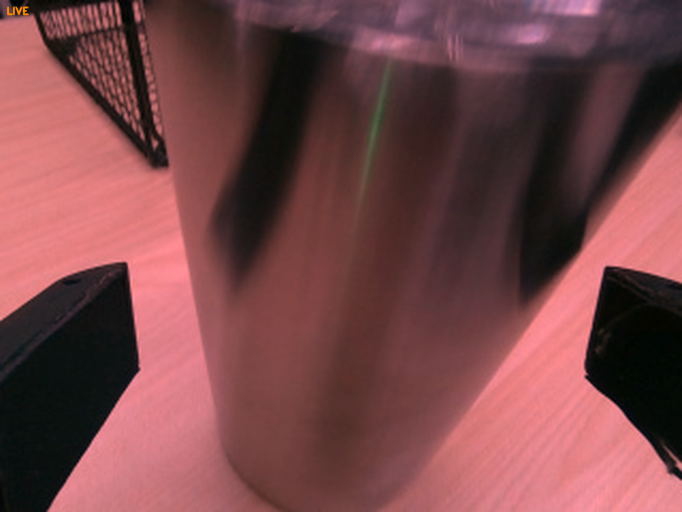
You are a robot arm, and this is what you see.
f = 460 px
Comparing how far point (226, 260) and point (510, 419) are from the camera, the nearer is point (226, 260).
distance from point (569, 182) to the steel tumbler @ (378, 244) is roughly 0.027 metres
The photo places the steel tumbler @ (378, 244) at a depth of 0.068 metres.
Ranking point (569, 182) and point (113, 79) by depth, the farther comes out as point (113, 79).
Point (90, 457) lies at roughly 0.162 metres from the camera.
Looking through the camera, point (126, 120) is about 0.304 metres away.
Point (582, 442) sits 0.187 metres from the camera.
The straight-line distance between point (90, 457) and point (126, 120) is 0.223 metres.
